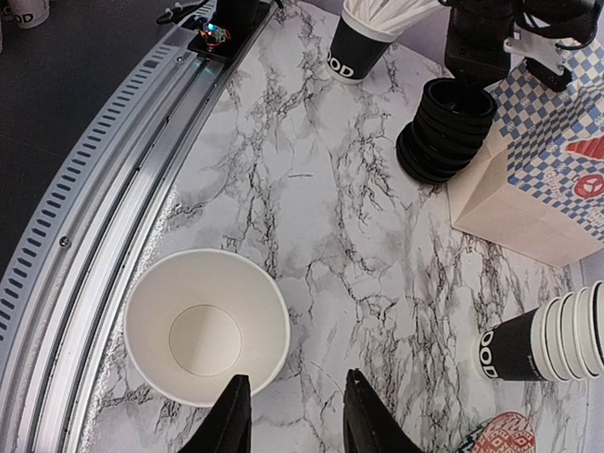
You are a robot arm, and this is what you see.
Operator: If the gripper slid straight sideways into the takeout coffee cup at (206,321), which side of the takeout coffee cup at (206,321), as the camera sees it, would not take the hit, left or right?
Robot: left
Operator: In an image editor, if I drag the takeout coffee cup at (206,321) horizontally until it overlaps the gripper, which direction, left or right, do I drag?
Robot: right
